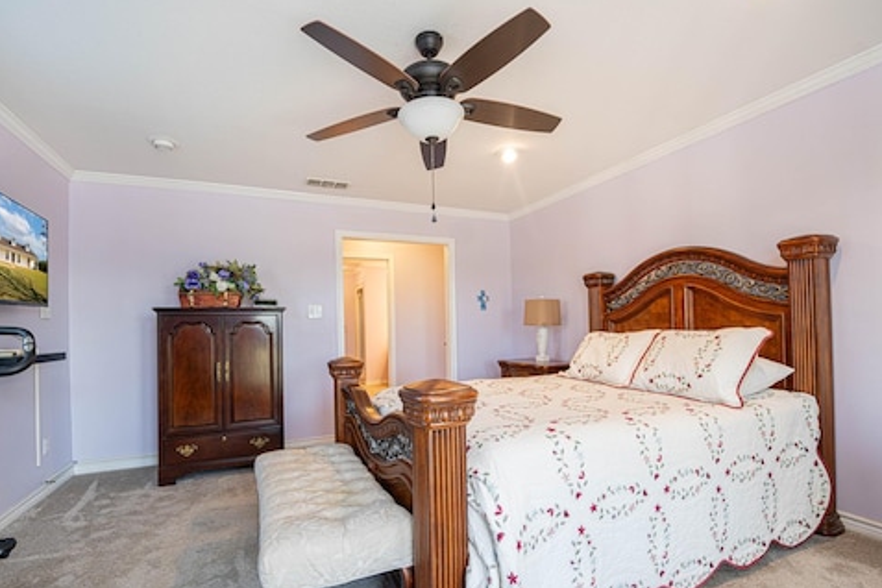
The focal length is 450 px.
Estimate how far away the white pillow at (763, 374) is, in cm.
231.6
